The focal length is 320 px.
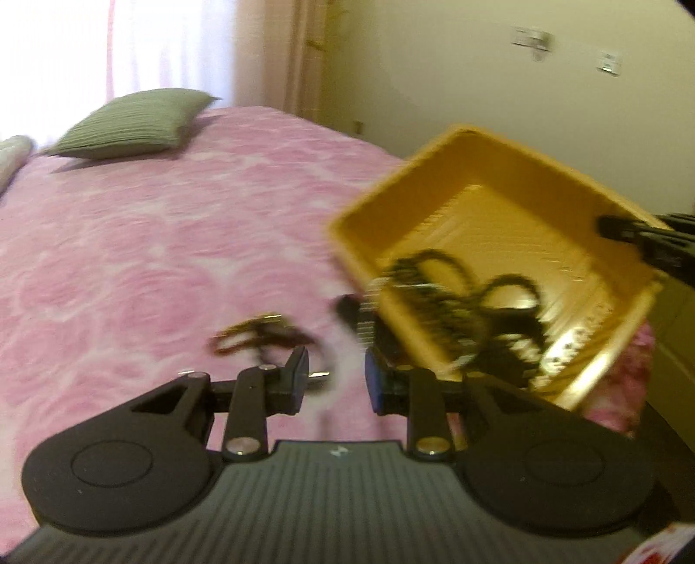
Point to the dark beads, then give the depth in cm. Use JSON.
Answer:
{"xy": [438, 300], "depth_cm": 26.2}

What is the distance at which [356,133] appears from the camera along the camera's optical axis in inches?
78.25

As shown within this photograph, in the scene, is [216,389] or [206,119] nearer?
[216,389]

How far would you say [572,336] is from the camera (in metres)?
0.20

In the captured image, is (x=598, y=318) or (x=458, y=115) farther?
(x=458, y=115)

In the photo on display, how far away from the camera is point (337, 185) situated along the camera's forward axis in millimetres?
508

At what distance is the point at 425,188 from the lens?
1.093ft

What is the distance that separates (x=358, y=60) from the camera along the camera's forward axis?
5.657 feet

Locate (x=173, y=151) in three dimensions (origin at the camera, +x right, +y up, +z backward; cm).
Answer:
(-41.5, 30.6, -69.5)

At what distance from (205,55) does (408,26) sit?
3.630ft

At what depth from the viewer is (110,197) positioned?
0.47m

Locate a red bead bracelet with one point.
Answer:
(260, 334)

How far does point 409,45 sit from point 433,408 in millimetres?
1838

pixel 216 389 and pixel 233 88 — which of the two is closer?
pixel 216 389

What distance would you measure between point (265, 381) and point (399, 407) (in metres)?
0.04

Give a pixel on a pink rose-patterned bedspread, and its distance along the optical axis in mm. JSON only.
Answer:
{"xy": [129, 244], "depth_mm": 345}

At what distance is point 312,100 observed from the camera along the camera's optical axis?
72.75 inches

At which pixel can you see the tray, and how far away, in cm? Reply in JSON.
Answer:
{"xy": [491, 204], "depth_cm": 31.7}

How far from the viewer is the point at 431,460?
0.06 meters

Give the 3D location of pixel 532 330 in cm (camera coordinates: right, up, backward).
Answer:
(14.6, -4.3, -21.0)

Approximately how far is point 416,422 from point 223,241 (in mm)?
336
